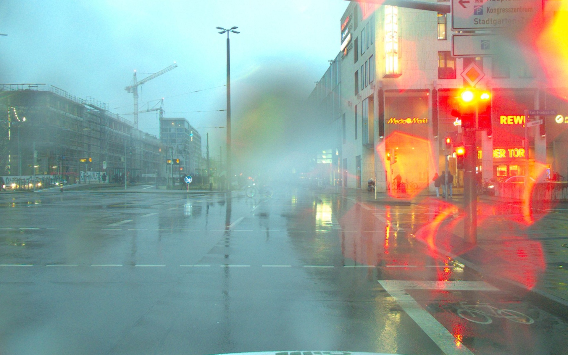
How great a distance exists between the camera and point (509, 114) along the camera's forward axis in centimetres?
4880

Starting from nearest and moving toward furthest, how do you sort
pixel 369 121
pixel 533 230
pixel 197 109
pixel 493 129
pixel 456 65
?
pixel 456 65 → pixel 533 230 → pixel 197 109 → pixel 493 129 → pixel 369 121

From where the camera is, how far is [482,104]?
45.7m

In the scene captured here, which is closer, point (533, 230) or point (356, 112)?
point (533, 230)

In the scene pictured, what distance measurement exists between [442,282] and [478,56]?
229 inches

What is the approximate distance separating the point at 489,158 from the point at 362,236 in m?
14.7

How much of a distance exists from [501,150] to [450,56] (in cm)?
4488

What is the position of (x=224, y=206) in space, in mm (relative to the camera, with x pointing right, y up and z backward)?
(-5959, -2777, -44343)

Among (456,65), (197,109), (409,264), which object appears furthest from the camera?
(197,109)

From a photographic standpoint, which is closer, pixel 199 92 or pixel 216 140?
pixel 216 140

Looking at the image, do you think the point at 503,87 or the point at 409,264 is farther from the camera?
the point at 503,87

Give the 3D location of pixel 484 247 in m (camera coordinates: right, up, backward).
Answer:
(4.11, -1.46, -10.02)

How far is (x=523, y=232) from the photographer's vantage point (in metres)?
12.0

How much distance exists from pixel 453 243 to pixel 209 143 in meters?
30.8

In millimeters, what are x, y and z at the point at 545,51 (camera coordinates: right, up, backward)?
(5621, 2565, -10467)

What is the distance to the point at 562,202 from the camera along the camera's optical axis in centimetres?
2386

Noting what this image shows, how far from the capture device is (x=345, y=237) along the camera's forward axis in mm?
56408

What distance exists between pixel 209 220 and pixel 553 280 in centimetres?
3437

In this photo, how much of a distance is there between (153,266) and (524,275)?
583 cm

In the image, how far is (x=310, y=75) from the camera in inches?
2206

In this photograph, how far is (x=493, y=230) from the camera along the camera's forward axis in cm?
1254

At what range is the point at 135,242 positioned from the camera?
34.3 ft

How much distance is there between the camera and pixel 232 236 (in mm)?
11566
